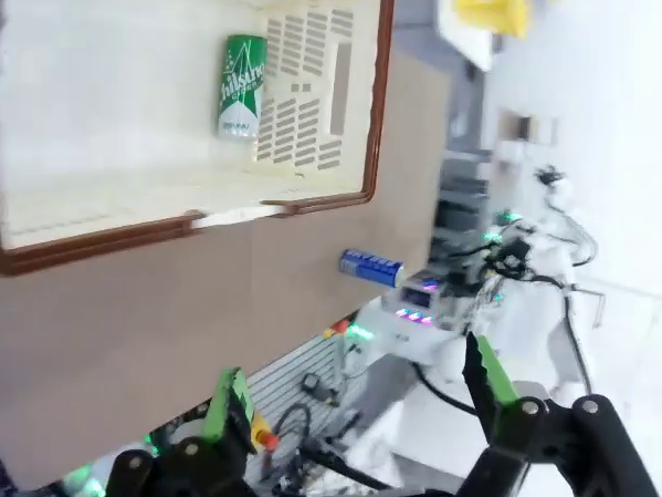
- Do you think point <487, 323> or point <270, 141> is closer to the camera? Answer in JSON.
- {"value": "point <270, 141>"}
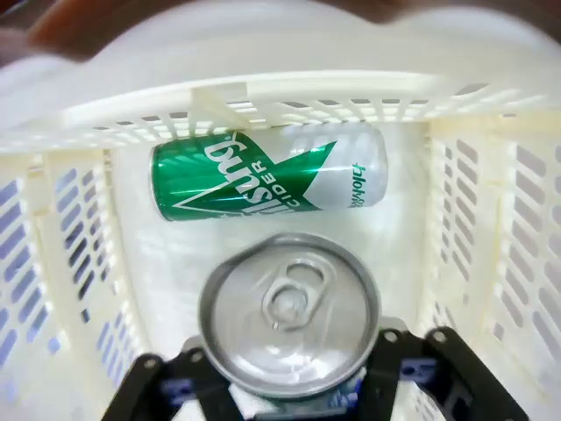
- Do you think point <23, 197> or the upright can at pixel <288, 308> is closer to the camera? Answer in JSON.
- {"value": "upright can at pixel <288, 308>"}
